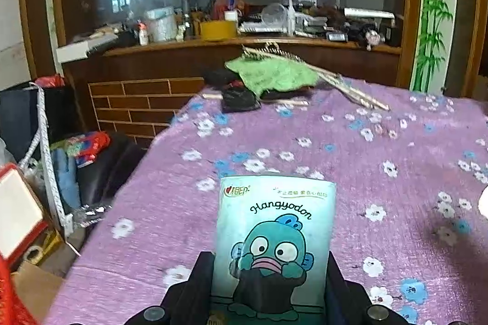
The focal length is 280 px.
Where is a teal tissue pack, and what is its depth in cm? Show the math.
Position in the image: (274, 223)
Edges: (214, 261), (325, 270)
Apparent size = √((325 - 214)² + (270 - 261)²) = 111 px
True size ≈ 4.3 cm
Distance = focal length · true size / apparent size = 280 · 4.3 / 111 = 10.8 cm
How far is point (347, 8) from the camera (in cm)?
75.0
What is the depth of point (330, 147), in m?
0.369
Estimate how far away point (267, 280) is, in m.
0.099
